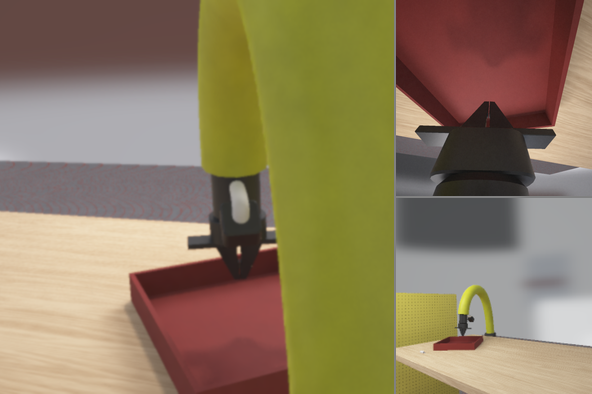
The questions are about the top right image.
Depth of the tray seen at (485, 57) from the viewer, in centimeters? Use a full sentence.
Measured from the camera, the tray seen at (485, 57) is 12.6 centimeters away.
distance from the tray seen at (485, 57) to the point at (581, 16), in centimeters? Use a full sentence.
The distance from the tray seen at (485, 57) to the point at (581, 16) is 11.8 centimeters.
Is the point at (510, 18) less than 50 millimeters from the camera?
no
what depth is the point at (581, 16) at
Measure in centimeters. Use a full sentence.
From the lens, the point at (581, 16) is about 9.8 centimeters away.
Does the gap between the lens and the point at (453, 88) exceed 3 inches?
yes
